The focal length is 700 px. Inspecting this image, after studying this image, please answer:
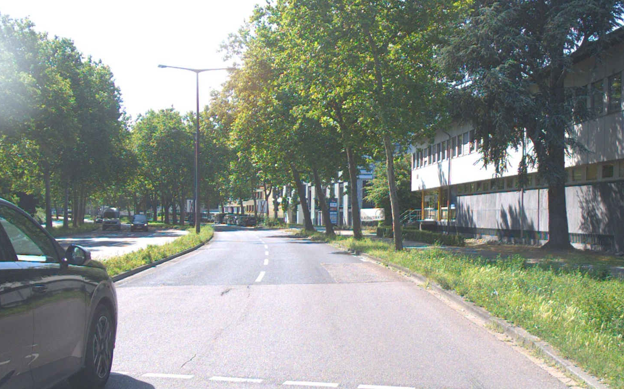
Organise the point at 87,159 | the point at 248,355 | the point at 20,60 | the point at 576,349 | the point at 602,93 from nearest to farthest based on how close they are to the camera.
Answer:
the point at 576,349, the point at 248,355, the point at 602,93, the point at 20,60, the point at 87,159

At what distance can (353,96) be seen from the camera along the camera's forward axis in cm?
2825

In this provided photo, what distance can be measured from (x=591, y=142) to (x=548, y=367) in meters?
26.1

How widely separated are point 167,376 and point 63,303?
5.15 feet

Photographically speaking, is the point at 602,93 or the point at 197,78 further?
the point at 197,78

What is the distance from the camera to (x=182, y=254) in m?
28.7

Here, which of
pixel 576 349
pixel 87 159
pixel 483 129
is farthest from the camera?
pixel 87 159

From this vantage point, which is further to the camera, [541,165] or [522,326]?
[541,165]

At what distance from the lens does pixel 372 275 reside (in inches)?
669

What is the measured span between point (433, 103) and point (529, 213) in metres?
17.8

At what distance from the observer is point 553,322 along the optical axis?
811cm

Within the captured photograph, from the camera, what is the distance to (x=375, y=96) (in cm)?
2284

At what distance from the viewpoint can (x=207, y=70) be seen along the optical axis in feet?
159

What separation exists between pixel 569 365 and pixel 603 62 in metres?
26.1

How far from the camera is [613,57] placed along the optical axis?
2881cm

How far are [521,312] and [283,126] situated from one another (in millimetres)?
43254

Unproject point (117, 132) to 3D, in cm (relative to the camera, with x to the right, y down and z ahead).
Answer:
(-1902, -572, 6928)

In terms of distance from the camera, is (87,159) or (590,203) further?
(87,159)

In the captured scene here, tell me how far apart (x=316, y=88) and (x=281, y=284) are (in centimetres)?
1328

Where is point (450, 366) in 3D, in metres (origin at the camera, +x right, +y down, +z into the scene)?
(1.40, 1.67, 6.95)

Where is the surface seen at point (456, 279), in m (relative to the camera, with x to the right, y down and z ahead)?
(2.73, 1.54, 13.05)

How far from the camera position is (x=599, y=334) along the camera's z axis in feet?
24.0

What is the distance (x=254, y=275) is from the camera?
17565 millimetres
